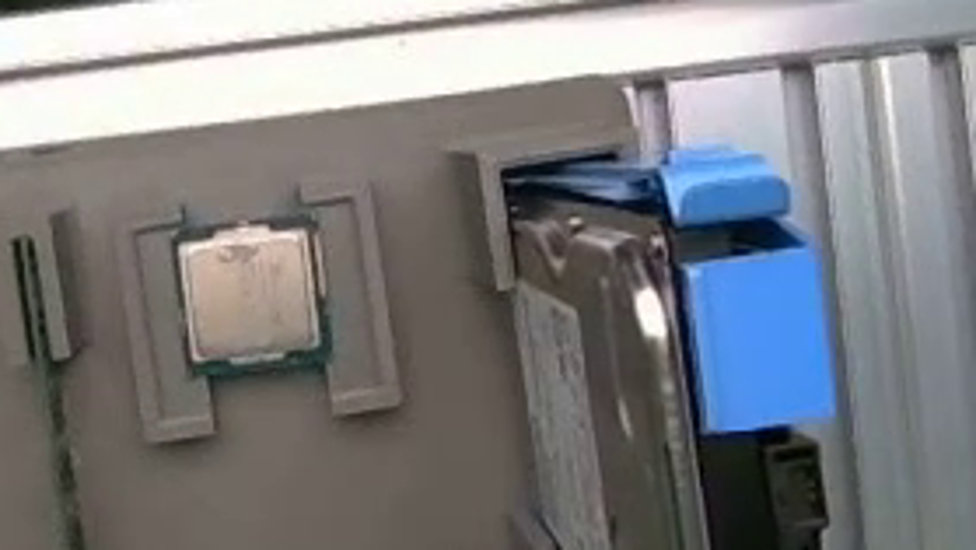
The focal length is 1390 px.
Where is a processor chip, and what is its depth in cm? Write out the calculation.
Pixel: (253, 306)
Opposite edges: (244, 227), (260, 370)
Apparent span = √((260 − 244)² + (370 − 227)²) = 144 px
Actual span ≈ 3.6 cm
Depth = focal length × actual span ÷ apparent span = 1390 × 3.6 ÷ 144 = 34.8 cm
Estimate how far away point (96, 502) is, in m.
0.357
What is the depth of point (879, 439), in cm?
36.7
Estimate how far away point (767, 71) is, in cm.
36.6
